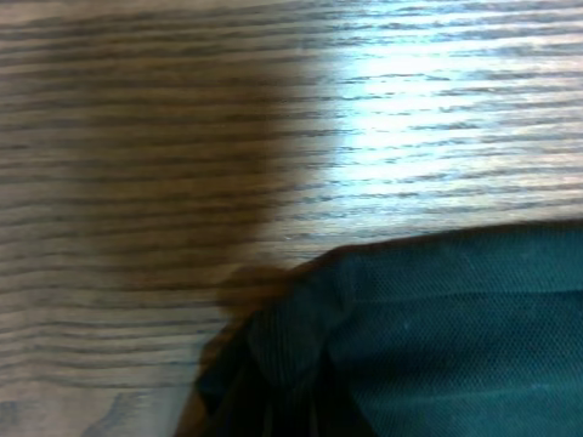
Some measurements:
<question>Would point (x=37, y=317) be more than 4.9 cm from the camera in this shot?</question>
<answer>yep</answer>
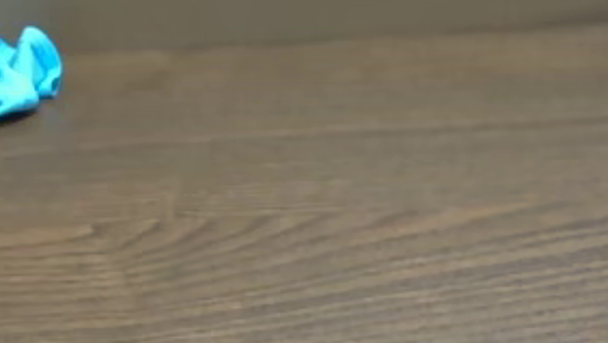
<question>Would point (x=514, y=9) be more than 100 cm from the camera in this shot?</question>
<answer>nope</answer>
